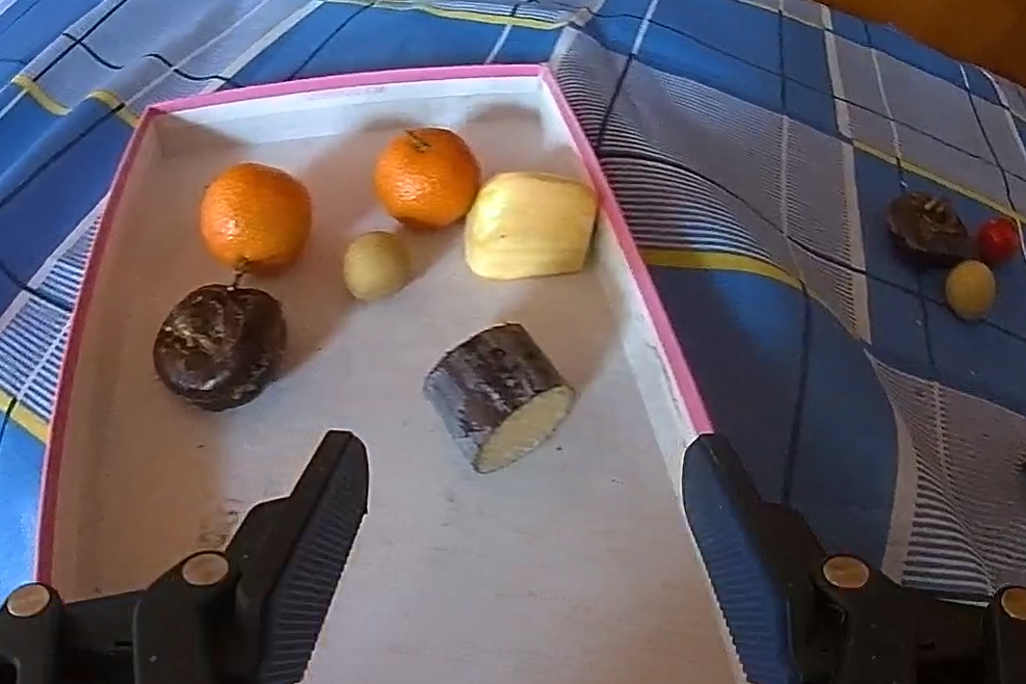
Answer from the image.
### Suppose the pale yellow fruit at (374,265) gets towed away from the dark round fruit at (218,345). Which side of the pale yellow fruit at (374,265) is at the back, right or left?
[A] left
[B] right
A

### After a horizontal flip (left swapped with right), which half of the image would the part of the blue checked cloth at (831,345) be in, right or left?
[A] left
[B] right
A

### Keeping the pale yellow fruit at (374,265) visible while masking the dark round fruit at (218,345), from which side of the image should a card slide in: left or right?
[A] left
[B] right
A

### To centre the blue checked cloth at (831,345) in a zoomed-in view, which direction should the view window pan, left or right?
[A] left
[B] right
B

